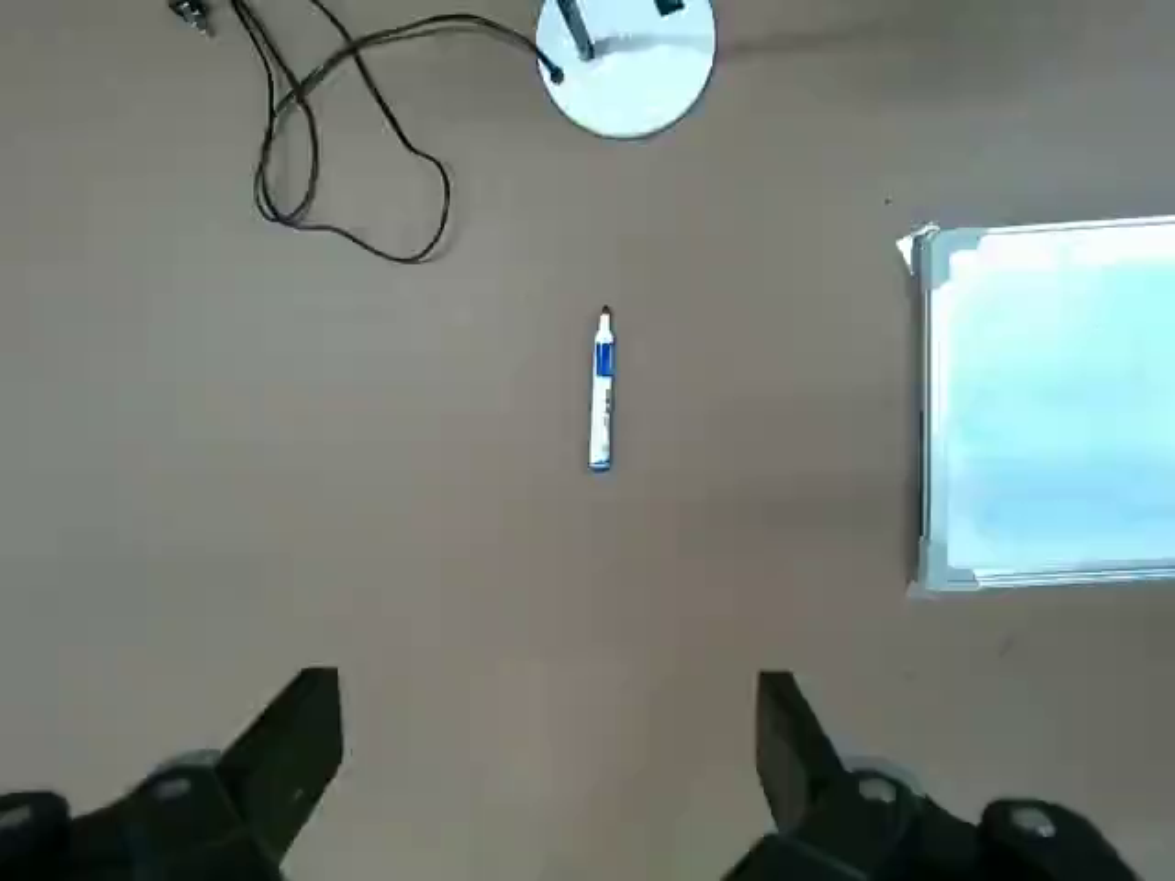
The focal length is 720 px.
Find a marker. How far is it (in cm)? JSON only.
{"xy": [606, 344], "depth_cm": 58.9}
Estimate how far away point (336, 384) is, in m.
0.609
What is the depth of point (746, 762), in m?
0.636
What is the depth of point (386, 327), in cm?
60.0
